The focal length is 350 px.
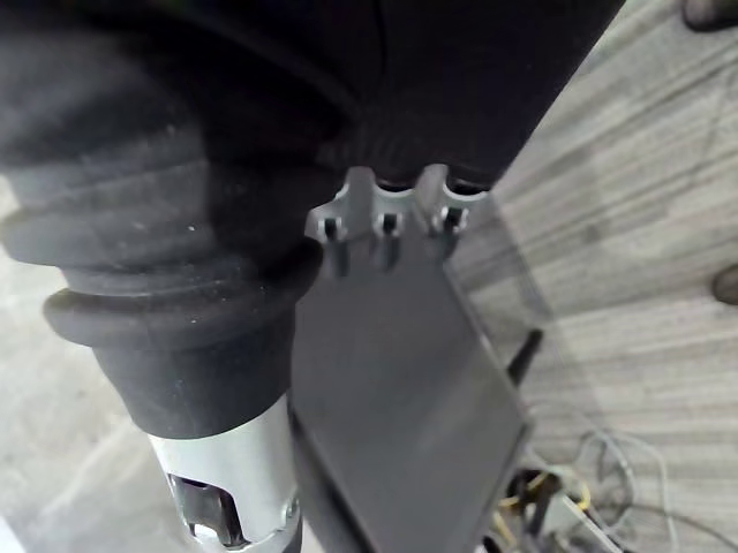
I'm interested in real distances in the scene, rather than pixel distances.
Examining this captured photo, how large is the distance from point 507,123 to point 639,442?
85.3 centimetres

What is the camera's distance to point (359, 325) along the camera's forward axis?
1.213 feet

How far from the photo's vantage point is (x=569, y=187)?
563mm

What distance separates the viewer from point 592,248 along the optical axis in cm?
57.8

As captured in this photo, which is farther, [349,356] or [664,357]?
[664,357]

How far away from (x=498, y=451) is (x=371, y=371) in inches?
9.14

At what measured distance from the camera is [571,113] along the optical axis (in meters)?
0.522

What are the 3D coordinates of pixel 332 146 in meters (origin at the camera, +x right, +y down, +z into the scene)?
(-0.004, -0.024, 0.059)

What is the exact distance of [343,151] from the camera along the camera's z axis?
63 millimetres

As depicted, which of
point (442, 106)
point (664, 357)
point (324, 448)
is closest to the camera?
point (442, 106)

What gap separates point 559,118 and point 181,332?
65.0 centimetres

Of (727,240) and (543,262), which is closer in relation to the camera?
(727,240)

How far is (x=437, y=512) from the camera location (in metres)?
0.365

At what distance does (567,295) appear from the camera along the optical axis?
0.636 m

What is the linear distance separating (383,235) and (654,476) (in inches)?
33.90

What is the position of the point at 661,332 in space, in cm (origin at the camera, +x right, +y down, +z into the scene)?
(49.9, 7.0, 56.4)

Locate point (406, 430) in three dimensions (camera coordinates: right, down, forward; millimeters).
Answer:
(52, 151, 371)

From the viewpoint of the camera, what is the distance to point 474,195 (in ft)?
0.417

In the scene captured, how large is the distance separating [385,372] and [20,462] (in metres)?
0.487

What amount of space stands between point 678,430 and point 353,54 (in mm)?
851

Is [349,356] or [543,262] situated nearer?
[349,356]

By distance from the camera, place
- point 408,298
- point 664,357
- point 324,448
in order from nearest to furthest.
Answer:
point 324,448 → point 408,298 → point 664,357

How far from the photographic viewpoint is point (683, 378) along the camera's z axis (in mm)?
569
